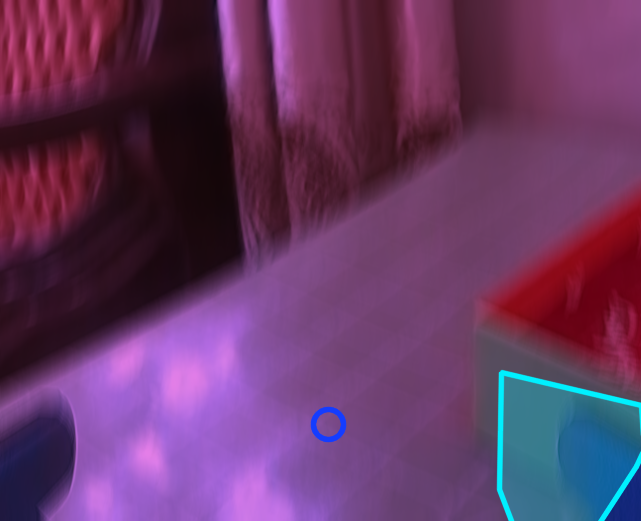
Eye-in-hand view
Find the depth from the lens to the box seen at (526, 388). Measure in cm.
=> 24.5 cm
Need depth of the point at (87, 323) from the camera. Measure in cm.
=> 70.2 cm
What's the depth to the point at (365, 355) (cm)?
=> 34.3 cm
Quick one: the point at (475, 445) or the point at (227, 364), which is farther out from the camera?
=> The point at (227, 364)
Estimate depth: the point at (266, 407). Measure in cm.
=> 31.6 cm
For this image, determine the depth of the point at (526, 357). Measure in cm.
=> 24.0 cm
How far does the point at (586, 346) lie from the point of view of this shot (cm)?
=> 32.7 cm
